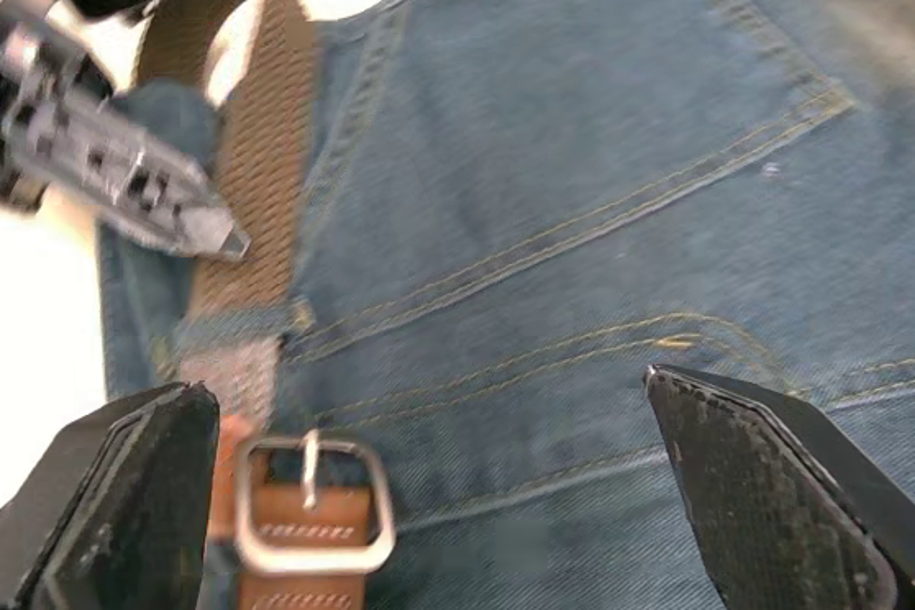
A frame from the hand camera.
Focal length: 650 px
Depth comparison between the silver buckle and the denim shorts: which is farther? denim shorts
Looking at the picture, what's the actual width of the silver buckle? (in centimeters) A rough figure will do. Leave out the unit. 4
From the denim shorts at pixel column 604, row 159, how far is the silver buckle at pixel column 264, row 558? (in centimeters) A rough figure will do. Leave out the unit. 18
